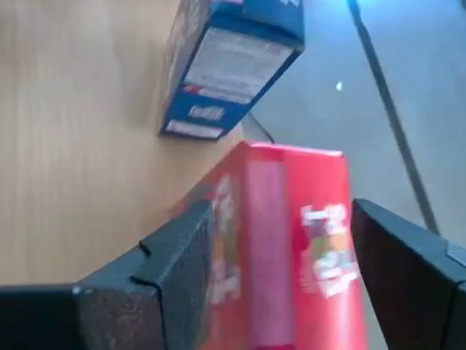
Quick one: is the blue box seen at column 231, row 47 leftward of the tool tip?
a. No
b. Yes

b

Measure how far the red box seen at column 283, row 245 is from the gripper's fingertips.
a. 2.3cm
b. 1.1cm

a

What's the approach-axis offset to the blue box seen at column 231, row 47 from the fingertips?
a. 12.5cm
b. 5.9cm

b

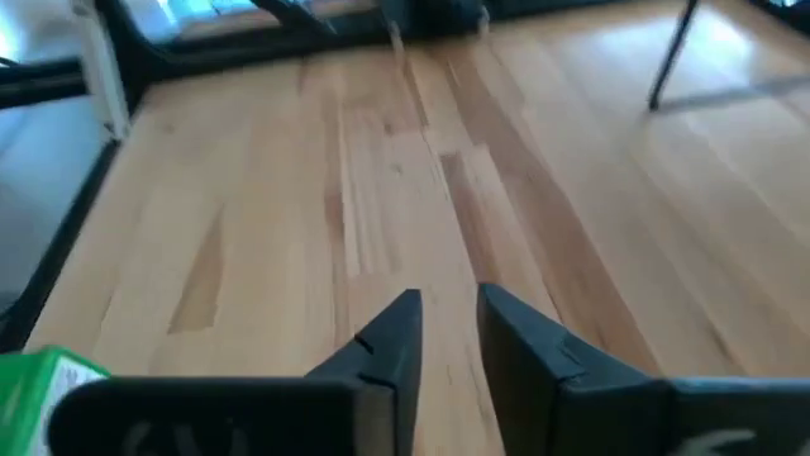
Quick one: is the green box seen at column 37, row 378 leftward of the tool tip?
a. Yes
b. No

a

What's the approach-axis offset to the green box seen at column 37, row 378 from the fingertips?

1.2cm

